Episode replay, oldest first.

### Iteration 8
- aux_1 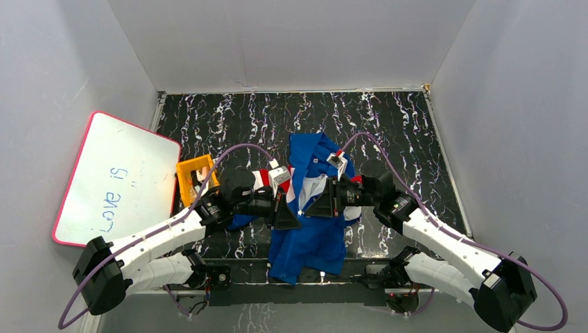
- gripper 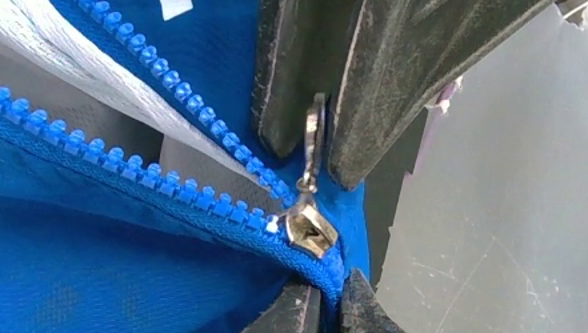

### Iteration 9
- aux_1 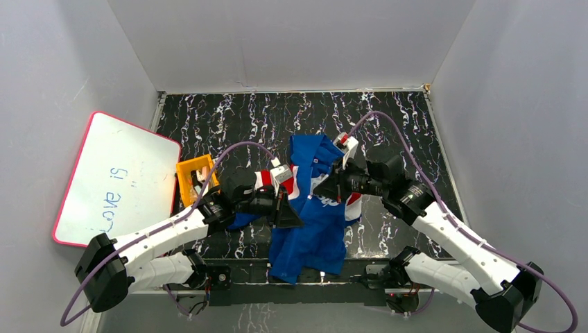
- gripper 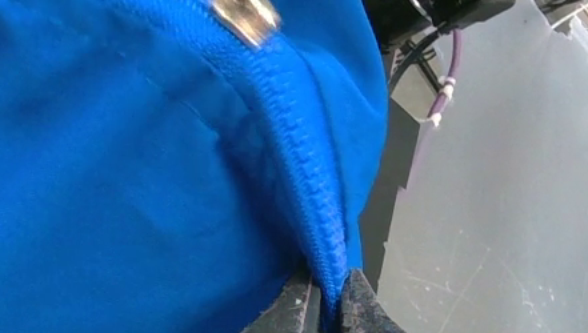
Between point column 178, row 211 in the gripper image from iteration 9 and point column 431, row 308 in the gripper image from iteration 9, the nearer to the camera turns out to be point column 178, row 211 in the gripper image from iteration 9.
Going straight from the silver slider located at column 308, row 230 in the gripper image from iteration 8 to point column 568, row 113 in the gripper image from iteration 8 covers 61 cm.
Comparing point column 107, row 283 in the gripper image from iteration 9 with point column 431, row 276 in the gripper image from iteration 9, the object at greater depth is point column 431, row 276 in the gripper image from iteration 9.
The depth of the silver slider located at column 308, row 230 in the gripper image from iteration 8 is 12 cm.
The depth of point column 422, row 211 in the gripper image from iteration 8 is 44 cm.
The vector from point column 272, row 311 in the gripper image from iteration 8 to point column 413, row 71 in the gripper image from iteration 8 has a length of 6 cm.
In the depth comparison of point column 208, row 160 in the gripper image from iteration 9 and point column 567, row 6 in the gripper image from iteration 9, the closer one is point column 208, row 160 in the gripper image from iteration 9.
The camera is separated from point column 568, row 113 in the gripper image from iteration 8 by 64 cm.
